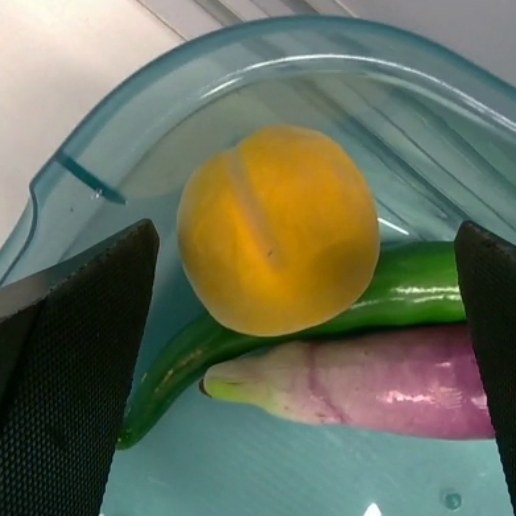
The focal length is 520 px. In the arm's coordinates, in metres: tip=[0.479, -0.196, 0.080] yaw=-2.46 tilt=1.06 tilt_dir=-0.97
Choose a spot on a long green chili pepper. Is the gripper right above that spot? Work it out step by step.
Long green chili pepper: at (412, 290)
Where the gripper would land: (301, 260)
Offset right in the image ≈ 0.041 m
Offset up in the image ≈ -0.009 m
Image right, in the arm's axes = (cos(yaw), sin(yaw)) = (cos(-2.46), sin(-2.46)) = (-0.777, -0.630)
Image up, in the arm's axes = (-sin(yaw), cos(yaw)) = (0.630, -0.777)
Move = offset right · image right + offset up · image up = 0.041 · (-0.777, -0.630) + (-0.009) · (0.630, -0.777) = (-0.038, -0.019) m
Target = tip + move = (0.479, -0.196) + (-0.038, -0.019) = (0.441, -0.215) m
Distance to move = √((-0.038)² + (-0.019)²) = 0.042 m
Lined up (within 0.02 m)? 0.042 ≥ 0.02, so no
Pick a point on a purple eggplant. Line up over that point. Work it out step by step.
Purple eggplant: at (400, 380)
Where the gripper would land: (301, 260)
Offset right in the image ≈ 0.035 m
Offset up in the image ≈ -0.039 m
Image right, in the arm's axes = (cos(yaw), sin(yaw)) = (cos(-2.46), sin(-2.46)) = (-0.777, -0.630)
Image up, in the arm's axes = (-sin(yaw), cos(yaw)) = (0.630, -0.777)
Move = offset right · image right + offset up · image up = 0.035 · (-0.777, -0.630) + (-0.039) · (0.630, -0.777) = (-0.052, 0.008) m
Target = tip + move = (0.479, -0.196) + (-0.052, 0.008) = (0.427, -0.188) m
Distance to move = √((-0.052)² + 0.008²) = 0.053 m
Lined up already (within 0.02 m)? 0.053 ≥ 0.02, so no
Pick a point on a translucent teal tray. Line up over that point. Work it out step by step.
Translucent teal tray: at (450, 145)
Where the gripper would land: (301, 260)
Offset right in the image ≈ 0.069 m
Offset up in the image ≈ 0.050 m
Image right, in the arm's axes = (cos(yaw), sin(yaw)) = (cos(-2.46), sin(-2.46)) = (-0.777, -0.630)
Image up, in the arm's axes = (-sin(yaw), cos(yaw)) = (0.630, -0.777)
Move = offset right · image right + offset up · image up = 0.069 · (-0.777, -0.630) + 0.050 · (0.630, -0.777) = (-0.022, -0.082) m
Target = tip + move = (0.479, -0.196) + (-0.022, -0.082) = (0.457, -0.278) m
Distance to move = √((-0.022)² + (-0.082)²) = 0.085 m
Lined up already (within 0.02 m)? 0.085 ≥ 0.02, so no
